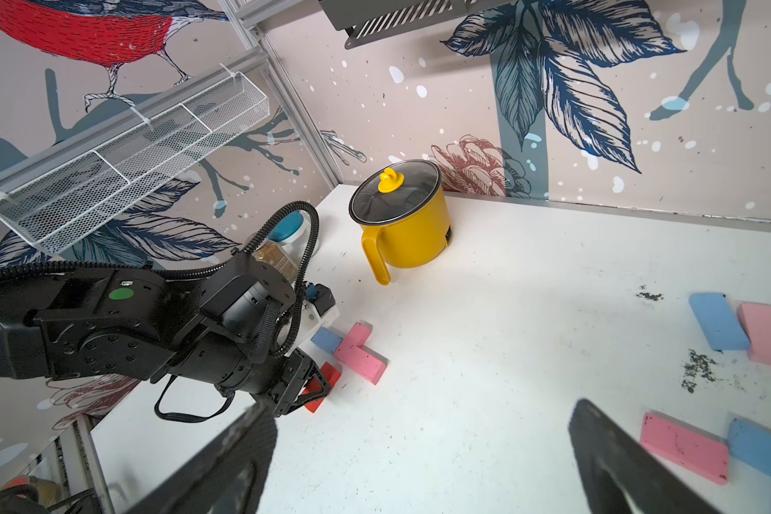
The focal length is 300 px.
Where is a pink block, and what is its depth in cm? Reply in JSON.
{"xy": [670, 441], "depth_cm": 27.8}
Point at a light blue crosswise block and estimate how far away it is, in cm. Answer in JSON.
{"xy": [325, 340], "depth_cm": 49.2}
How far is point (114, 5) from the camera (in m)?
0.53
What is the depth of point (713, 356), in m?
0.32
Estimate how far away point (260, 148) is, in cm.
76.4
